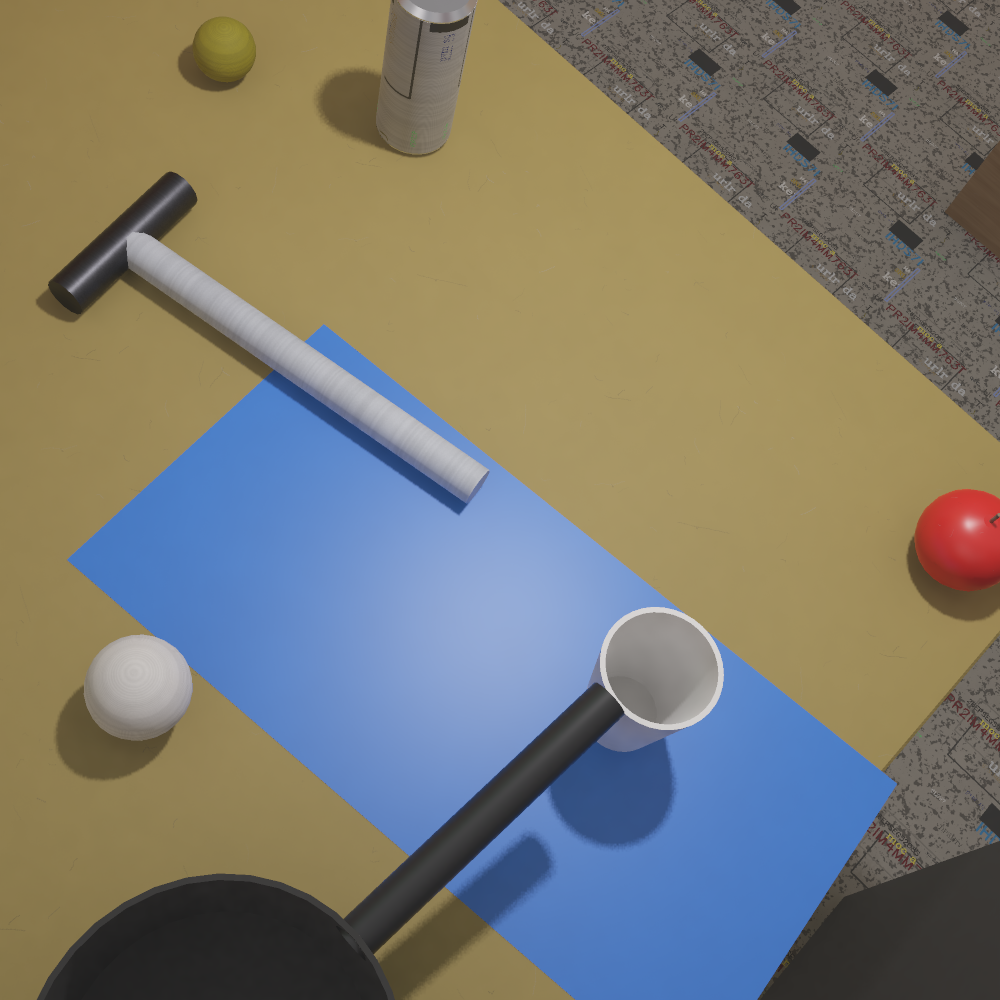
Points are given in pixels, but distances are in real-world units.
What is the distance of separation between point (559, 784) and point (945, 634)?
27.3cm

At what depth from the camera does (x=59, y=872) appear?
70.7 cm

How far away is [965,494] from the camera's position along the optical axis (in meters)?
0.837

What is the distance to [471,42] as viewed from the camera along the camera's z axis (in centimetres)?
98.9

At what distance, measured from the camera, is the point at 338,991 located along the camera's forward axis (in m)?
0.702

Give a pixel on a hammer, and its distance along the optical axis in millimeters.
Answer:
[251, 330], 831 millimeters

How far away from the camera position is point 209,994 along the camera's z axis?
69.1cm

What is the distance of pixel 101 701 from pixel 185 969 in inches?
5.71

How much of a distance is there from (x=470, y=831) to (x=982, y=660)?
4.244 ft

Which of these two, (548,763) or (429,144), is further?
(429,144)

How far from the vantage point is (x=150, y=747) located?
74.1 centimetres

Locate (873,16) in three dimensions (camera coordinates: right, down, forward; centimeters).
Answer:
(61.7, -79.9, 221.9)

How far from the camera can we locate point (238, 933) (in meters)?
0.706

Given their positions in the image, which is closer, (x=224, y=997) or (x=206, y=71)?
(x=224, y=997)

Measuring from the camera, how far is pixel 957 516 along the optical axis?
82.6 centimetres

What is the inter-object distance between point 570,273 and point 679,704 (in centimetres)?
31.8

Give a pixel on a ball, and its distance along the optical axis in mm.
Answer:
[224, 49], 901 mm

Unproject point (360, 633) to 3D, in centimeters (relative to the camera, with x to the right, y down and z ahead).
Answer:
(-8.2, 7.8, 78.8)

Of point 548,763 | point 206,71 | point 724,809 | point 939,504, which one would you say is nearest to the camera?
point 548,763
